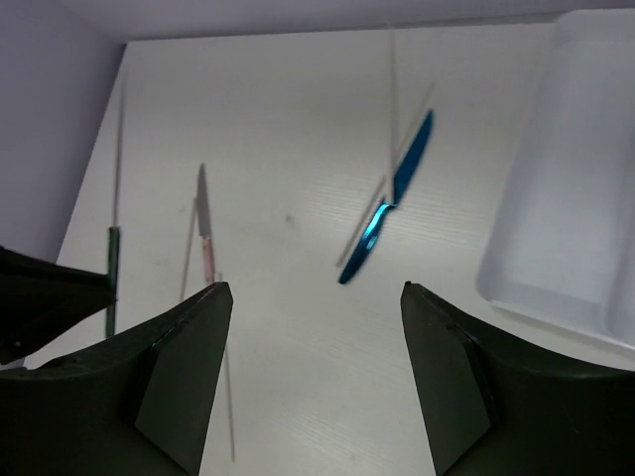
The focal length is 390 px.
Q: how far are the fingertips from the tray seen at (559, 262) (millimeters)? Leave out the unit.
291

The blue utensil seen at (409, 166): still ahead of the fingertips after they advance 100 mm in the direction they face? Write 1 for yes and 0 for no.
1

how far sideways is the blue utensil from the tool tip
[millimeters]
right by 102

